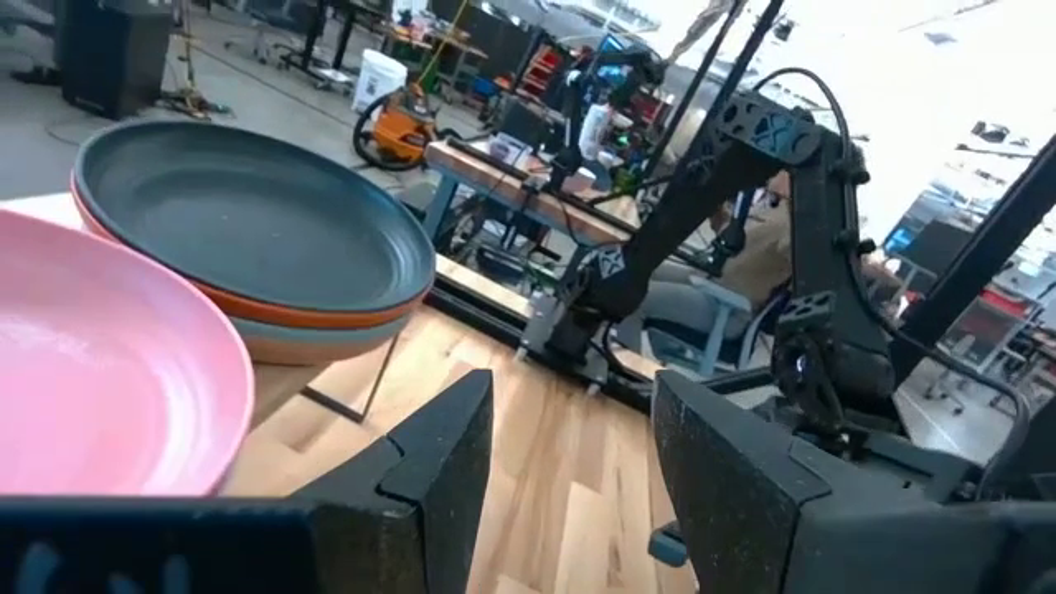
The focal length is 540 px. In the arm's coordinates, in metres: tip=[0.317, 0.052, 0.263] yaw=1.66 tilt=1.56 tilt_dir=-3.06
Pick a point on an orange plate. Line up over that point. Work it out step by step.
Orange plate: at (330, 319)
Going straight down, the gripper lands: below the picture
Error right in the picture ≈ -0.084 m
Error up in the picture ≈ 0.154 m
Picture right, in the arm's axes = (cos(yaw), sin(yaw)) = (cos(1.66), sin(1.66)) = (-0.089, 0.996)
Picture up, in the arm's axes = (-sin(yaw), cos(yaw)) = (-0.996, -0.089)
Move = error right × picture right + error up × picture up = -0.084 × (-0.089, 0.996) + 0.154 × (-0.996, -0.089) = (-0.146, -0.097) m
Goal = tip + move = (0.317, 0.052) + (-0.146, -0.097) = (0.171, -0.045) m
Length of the move = √((-0.146)² + (-0.097)²) = 0.175 m
Already lined up (within 0.02 m)? 0.175 ≥ 0.02, so no
